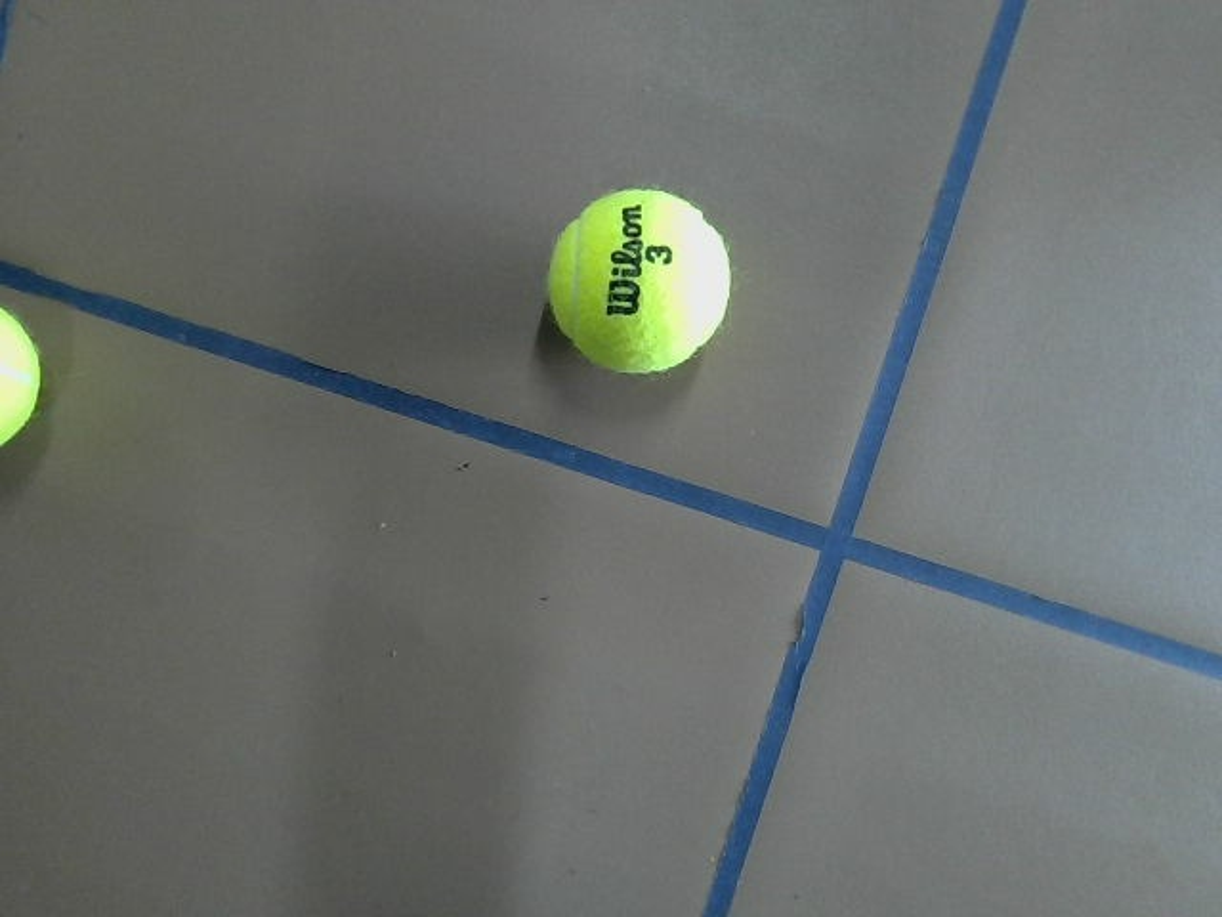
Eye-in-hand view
Distance of the tennis ball seen at (638, 277) from the lens? Reply in plain English.

The scene depth at the tennis ball seen at (638, 277) is 12.1 in.

How wide is the tennis ball seen at (638, 277), for grasping purposes? Reply in plain English.

A grasp on the tennis ball seen at (638, 277) requires a jaw opening of about 2.6 in.

